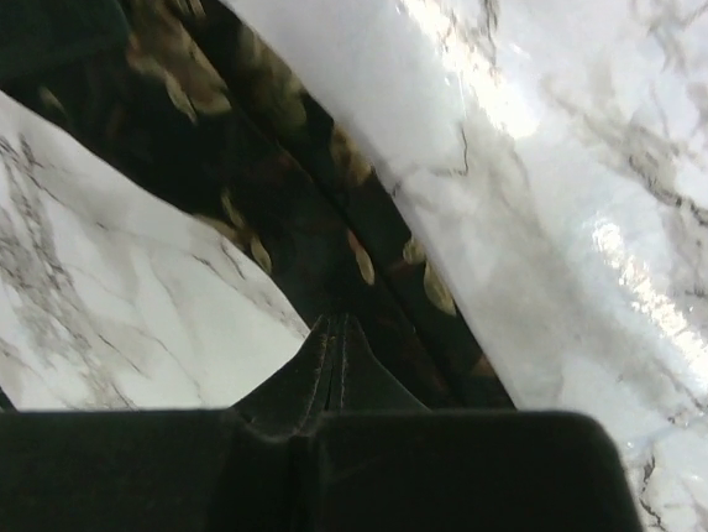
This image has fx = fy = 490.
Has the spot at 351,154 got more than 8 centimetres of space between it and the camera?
Yes.
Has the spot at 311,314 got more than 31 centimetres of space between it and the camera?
No.
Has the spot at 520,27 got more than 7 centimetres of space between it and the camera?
Yes.
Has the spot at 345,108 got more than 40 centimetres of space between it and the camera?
No.
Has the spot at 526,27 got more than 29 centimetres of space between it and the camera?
No.
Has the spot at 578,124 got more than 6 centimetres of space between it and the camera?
Yes.
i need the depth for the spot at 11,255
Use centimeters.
23 centimetres.
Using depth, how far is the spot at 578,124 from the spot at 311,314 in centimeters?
11 centimetres.
